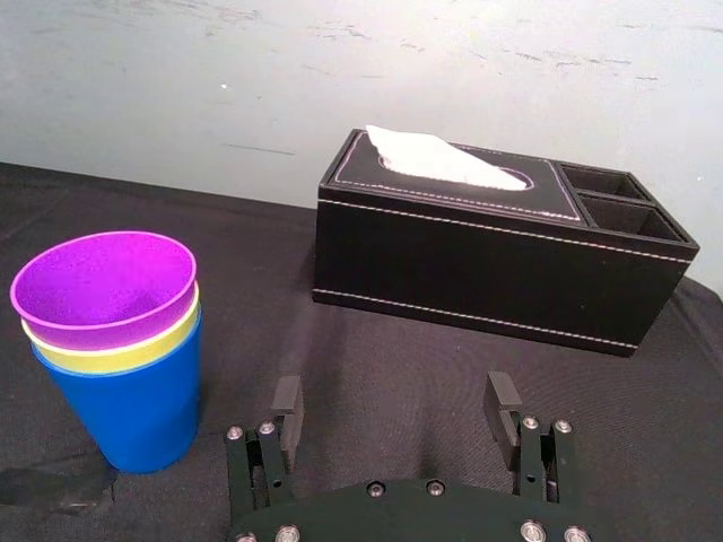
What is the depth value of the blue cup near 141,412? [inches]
7.1 in
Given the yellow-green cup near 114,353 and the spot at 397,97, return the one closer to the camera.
The yellow-green cup near 114,353
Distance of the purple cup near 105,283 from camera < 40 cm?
Yes
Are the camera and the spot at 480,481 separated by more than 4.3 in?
Yes
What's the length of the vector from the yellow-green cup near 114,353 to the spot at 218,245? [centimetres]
23.8 cm
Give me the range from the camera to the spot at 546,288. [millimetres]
298 mm
